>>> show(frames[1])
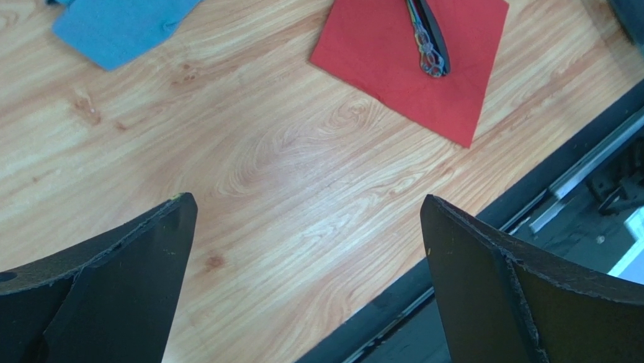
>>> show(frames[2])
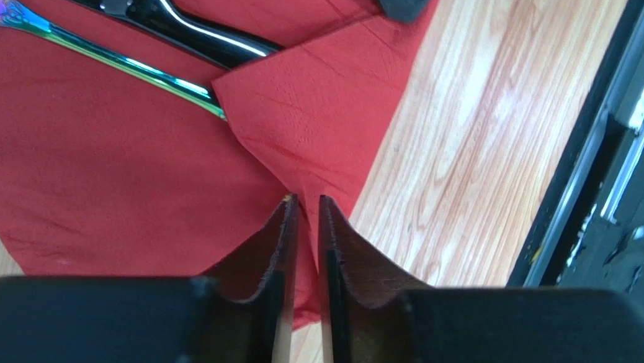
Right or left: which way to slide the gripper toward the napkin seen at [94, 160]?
left
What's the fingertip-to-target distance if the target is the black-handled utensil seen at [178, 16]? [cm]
8.2
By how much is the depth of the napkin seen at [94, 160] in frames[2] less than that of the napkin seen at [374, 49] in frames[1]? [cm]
27.8
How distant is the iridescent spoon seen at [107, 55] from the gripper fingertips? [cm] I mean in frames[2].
8.8
